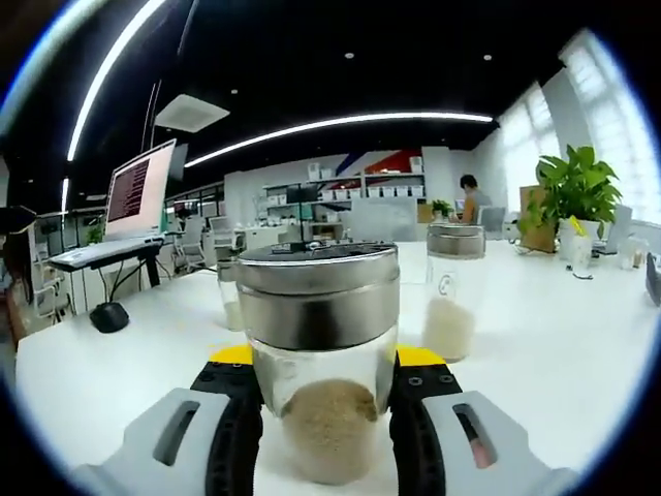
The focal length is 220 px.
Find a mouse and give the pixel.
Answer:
[108, 315]

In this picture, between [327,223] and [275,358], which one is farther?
[327,223]

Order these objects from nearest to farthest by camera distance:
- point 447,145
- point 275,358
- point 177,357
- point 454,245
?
1. point 275,358
2. point 454,245
3. point 177,357
4. point 447,145

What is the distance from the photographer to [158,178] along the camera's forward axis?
389 millimetres

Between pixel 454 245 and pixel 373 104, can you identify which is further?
pixel 373 104

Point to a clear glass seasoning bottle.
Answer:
(325,351)

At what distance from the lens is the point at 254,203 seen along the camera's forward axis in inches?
209.18

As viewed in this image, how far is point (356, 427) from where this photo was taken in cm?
6.8

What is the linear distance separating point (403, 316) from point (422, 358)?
19.2 cm

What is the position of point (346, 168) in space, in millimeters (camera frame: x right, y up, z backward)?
(447, 1920, -5110)

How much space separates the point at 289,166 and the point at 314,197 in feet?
6.311

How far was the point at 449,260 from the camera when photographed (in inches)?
5.88

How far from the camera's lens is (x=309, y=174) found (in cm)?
521.0

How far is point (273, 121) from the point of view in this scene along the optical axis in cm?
348.3

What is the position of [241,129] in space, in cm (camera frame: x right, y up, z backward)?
(-168.6, 227.2, -353.6)

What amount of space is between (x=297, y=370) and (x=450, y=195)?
517.1 centimetres

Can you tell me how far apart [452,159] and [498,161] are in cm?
133.7

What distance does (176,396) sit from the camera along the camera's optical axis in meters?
0.045

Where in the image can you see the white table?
(558,341)

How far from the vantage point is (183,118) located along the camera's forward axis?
2.218m
